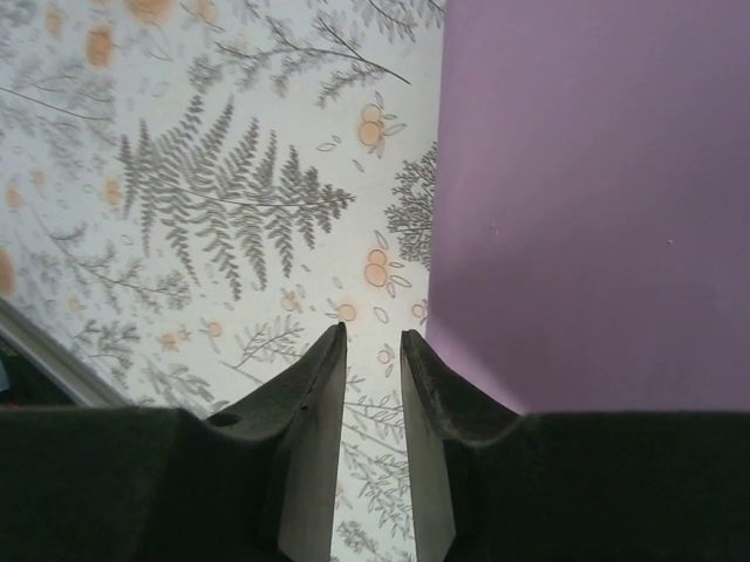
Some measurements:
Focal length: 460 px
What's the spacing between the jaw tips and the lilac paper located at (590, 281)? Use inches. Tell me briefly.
Measured at the fingertips, my distance to the lilac paper located at (590, 281) is 3.2in.

